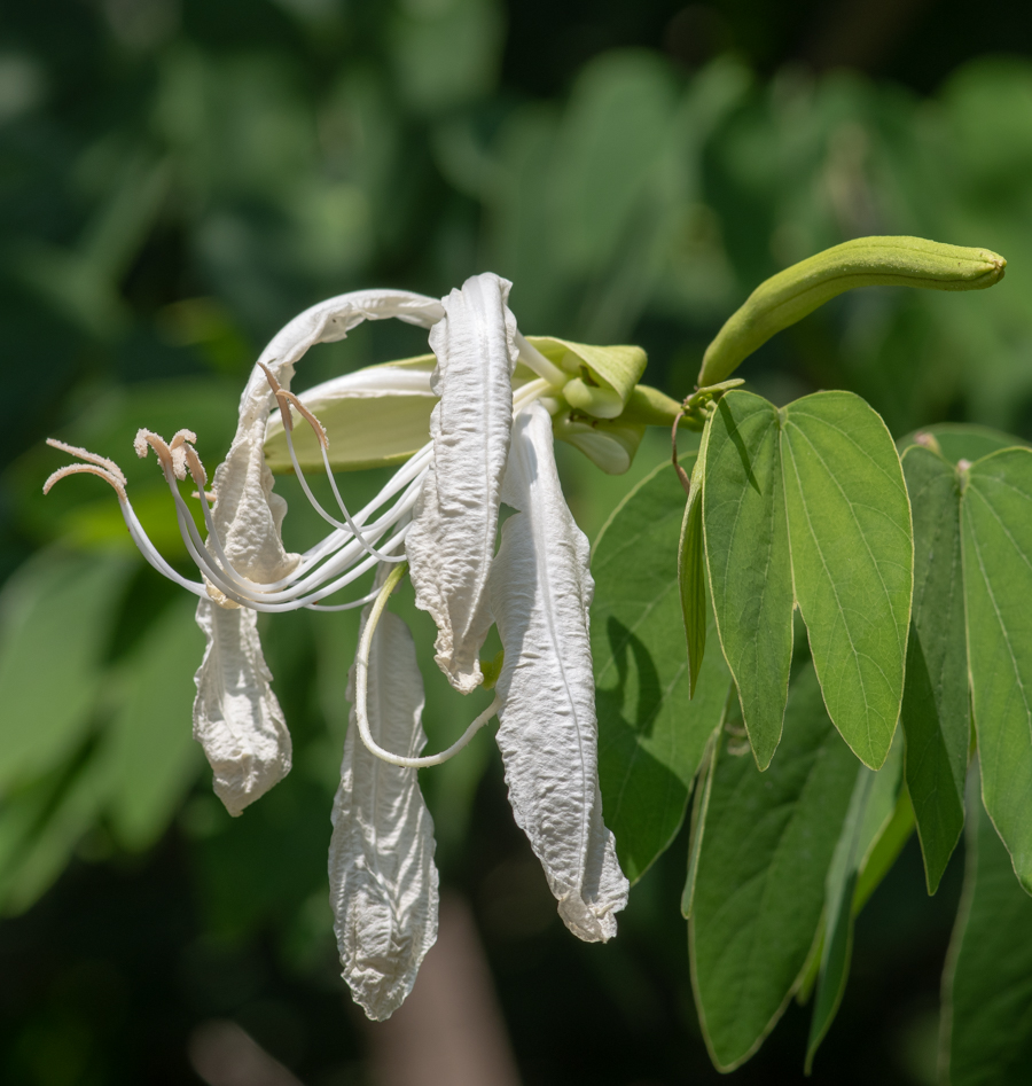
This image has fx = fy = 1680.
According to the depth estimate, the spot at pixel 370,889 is 189 millimeters from the camera.
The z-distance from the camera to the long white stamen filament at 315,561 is 197 millimeters.
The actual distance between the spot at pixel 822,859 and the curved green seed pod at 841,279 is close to 76 millimeters.
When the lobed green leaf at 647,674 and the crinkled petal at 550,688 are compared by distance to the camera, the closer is the crinkled petal.
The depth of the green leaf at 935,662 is 201 millimeters.
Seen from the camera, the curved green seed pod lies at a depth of 188 millimeters.
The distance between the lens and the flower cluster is 176 millimeters.
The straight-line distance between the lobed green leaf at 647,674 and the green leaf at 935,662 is 34 millimeters.
